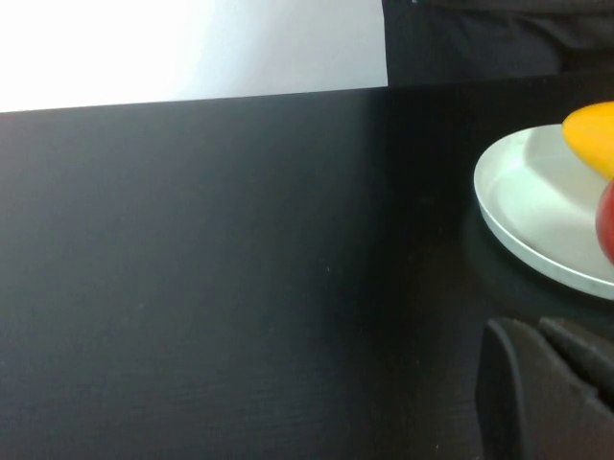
<question>Tell me how far into the scene the spot at pixel (596, 84) sits, measured from the camera. Tell me briefly.</question>
<answer>I'd say 23.0 inches.</answer>
<question>between the spot at pixel (602, 409) and the plate at (538, 201) which is further from camera
Tell me briefly.</question>
<answer>The plate at (538, 201) is further away.</answer>
<question>How far from the plate at (538, 201) is the spot at pixel (602, 409)? Tell me briefly.</question>
<answer>Around 15.1 inches, point to point.</answer>
<question>What's the distance between the spot at pixel (34, 19) and the spot at pixel (385, 67)? Tell me briefly.</question>
<answer>About 16.0 inches.</answer>
<question>Need the closer of the spot at pixel (215, 324) and the spot at pixel (221, 117) to the camera. Tell me briefly.</question>
<answer>Pretty sure it's the spot at pixel (215, 324).</answer>
<question>Please report the distance between the lens and the spot at pixel (385, 67). Tell me briefly.</question>
<answer>29.0 inches, roughly.</answer>
